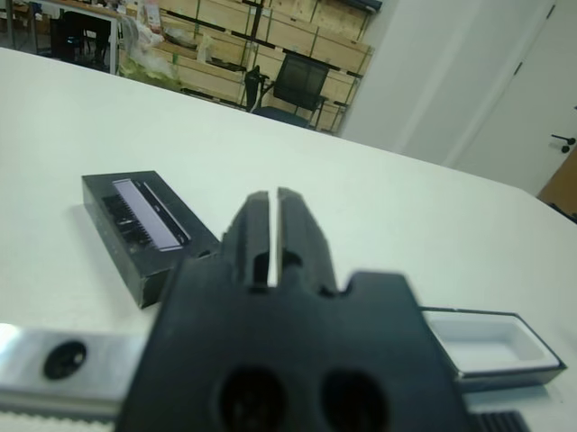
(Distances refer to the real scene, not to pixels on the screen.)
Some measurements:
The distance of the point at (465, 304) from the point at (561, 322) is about 4.9 in.
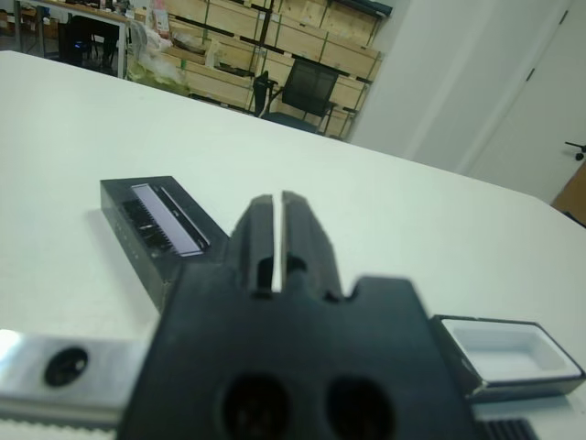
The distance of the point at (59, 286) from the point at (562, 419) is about 12.4 in.
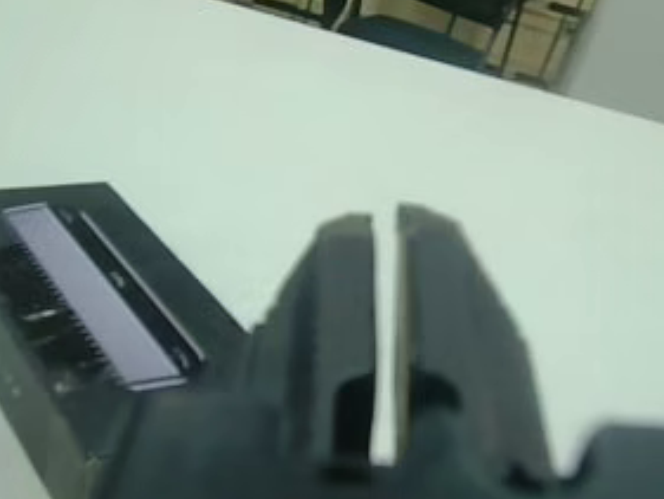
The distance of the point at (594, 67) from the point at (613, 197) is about 97.1 in.
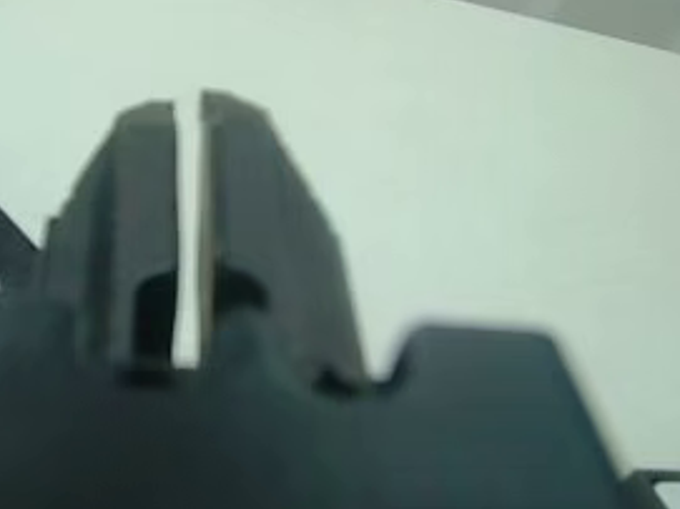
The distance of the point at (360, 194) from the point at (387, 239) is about 1.2 in.
